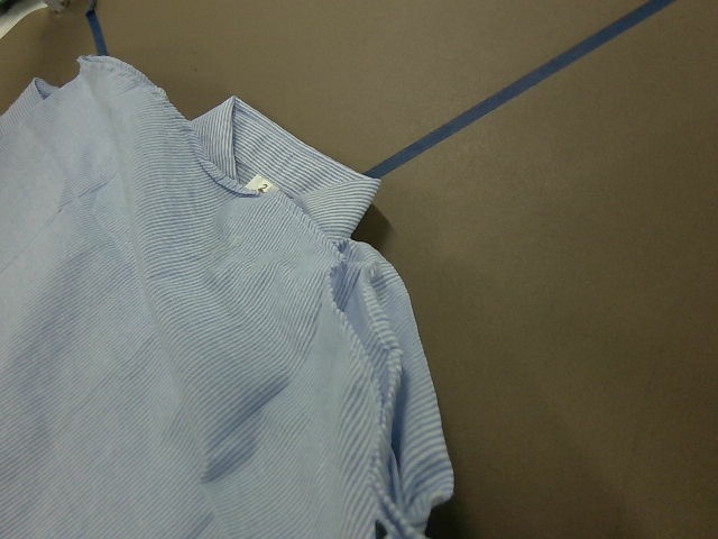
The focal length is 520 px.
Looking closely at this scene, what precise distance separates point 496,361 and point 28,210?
0.373 meters

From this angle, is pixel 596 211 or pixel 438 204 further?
pixel 438 204

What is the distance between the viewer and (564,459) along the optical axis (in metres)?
0.241

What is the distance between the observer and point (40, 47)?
1.685 feet

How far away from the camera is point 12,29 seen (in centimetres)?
54.1

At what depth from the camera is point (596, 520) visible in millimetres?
228

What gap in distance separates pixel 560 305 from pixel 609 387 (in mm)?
46

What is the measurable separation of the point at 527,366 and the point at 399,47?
0.787ft

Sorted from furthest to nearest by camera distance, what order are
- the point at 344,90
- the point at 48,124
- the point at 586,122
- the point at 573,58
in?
the point at 48,124, the point at 344,90, the point at 573,58, the point at 586,122

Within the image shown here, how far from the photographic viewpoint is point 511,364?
0.264 meters

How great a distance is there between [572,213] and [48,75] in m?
0.484

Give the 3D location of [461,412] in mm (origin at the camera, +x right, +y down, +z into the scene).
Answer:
(51, 73, 262)

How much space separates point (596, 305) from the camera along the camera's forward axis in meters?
0.263

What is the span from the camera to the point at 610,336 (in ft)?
0.838

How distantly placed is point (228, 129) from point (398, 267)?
0.167 meters

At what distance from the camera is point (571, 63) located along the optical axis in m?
0.323

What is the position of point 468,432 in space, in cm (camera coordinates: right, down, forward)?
(5.4, 8.2, 25.8)

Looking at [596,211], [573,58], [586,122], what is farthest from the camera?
[573,58]

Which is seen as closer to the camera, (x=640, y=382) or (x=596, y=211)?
(x=640, y=382)

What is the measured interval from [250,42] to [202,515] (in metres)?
0.349

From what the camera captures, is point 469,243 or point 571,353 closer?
point 571,353

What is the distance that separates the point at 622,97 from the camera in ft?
0.998

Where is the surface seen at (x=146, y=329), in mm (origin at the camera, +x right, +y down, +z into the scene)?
(-132, 38, 320)
